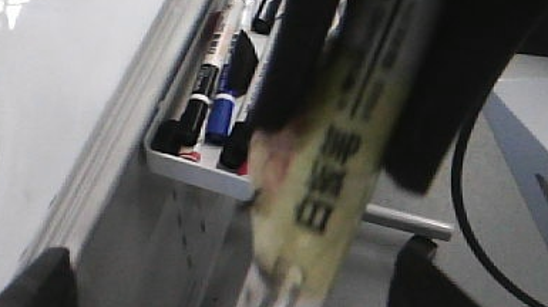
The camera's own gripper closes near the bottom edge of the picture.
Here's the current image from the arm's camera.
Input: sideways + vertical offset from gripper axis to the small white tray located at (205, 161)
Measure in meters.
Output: It's 0.014 m to the left and 0.135 m down in the gripper's frame.
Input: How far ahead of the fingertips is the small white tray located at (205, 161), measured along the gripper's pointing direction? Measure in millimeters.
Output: About 338 mm.
